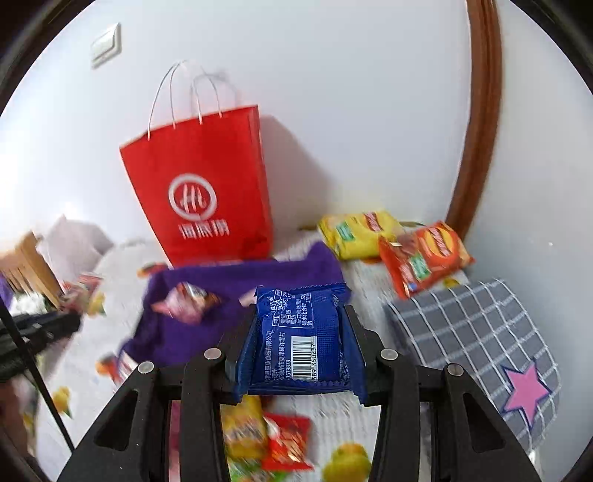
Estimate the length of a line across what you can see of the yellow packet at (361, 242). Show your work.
True size: about 9.6 cm
Endpoints: (359, 213), (363, 261)
Apparent size = sqrt((363 - 359)^2 + (261 - 213)^2) = 48 px
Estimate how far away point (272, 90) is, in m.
0.33
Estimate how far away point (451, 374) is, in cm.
6.1
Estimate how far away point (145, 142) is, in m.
0.25
